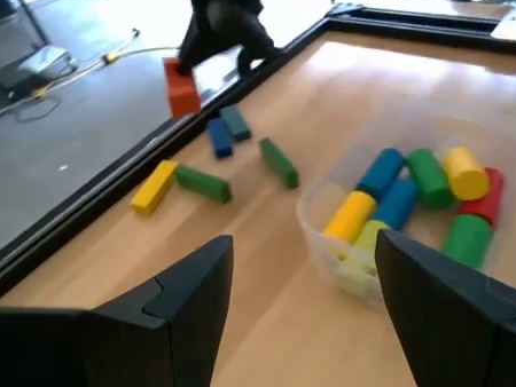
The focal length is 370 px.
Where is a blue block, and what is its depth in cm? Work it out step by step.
Location: (384, 170)
Opposite edges: (371, 165), (394, 180)
Span in pixels = sqrt((394 - 371)^2 + (180 - 165)^2) = 27 px
Actual span ≈ 2.7 cm
Depth = focal length * actual span / span in pixels = 370 * 2.7 / 27 = 37.0 cm
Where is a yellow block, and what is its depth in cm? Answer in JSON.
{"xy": [157, 184], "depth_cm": 44.3}
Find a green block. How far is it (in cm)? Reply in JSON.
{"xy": [198, 181], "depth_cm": 42.8}
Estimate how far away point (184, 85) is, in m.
0.368
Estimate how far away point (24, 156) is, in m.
2.201
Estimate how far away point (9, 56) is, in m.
3.077
